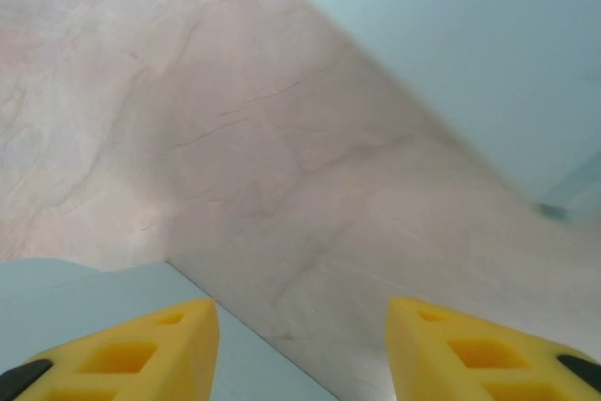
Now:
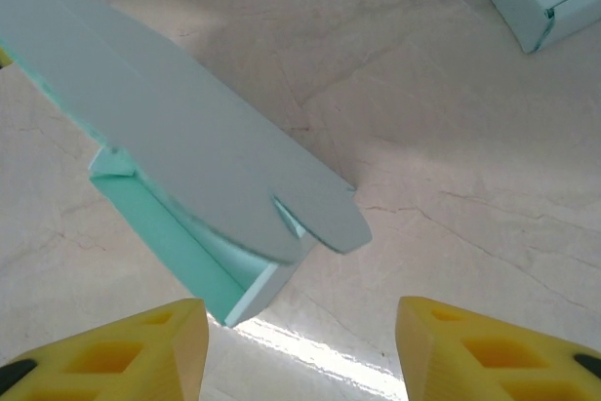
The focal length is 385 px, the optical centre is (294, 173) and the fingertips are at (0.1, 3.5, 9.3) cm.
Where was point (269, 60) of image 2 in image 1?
[227, 251]
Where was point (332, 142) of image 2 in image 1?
[321, 356]
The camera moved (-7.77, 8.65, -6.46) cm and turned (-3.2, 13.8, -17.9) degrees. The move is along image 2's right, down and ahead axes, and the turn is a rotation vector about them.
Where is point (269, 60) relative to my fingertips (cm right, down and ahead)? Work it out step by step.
In image 1: (227, 251)
Lens distortion: small
Corrected for the turn = (227, 251) rotated by (3.2, -13.8, 17.9) degrees = (108, 193)
Shift in x = 108 - 269 = -161 px
Pixels from centre = 108 - 294 = -186 px
Depth = (focal length · move right - pixels from centre · move ahead) / shift = (385 · (-7.77) - (-186) · (-6.46)) / (-161) = (-2991.45 - 1201.56) / (-161) = -4193.01 / (-161) = 26.0 cm
Right of the camera = (x - centre x) · depth / focal length = (269 - 294) · 26.0 / 385 = -1.7 cm
Down from the camera = (y - centre y) · depth / focal length = (60 - 173) · 26.0 / 385 = -7.6 cm
From the fingertips = (right, down, depth) - fingertips = (-1.7, -7.6, 26.0) - (0.1, 3.5, 9.3) = (-1.8, -11.1, 16.7) cm
Between the fingers? no
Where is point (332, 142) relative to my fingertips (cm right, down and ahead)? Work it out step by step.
In image 1: (321, 356)
Lens distortion: small
Corrected for the turn = (321, 356) rotated by (3.2, -13.8, 17.9) degrees = (174, 320)
Shift in y = 320 - 142 = 178 px
Pixels from centre = 320 - 173 = 147 px
Depth = (focal length · move down - pixels from centre · move ahead) / shift = (385 · 8.65 - 147 · (-6.46)) / 178 = (3330.25 - (-949.62)) / 178 = 4279.87 / 178 = 24.0 cm
Right of the camera = (x - centre x) · depth / focal length = (332 - 294) · 24.0 / 385 = 2.4 cm
Down from the camera = (y - centre y) · depth / focal length = (142 - 173) · 24.0 / 385 = -1.9 cm
From the fingertips = (right, down, depth) - fingertips = (2.4, -1.9, 24.0) - (0.1, 3.5, 9.3) = (2.3, -5.4, 14.7) cm
Between the fingers? no
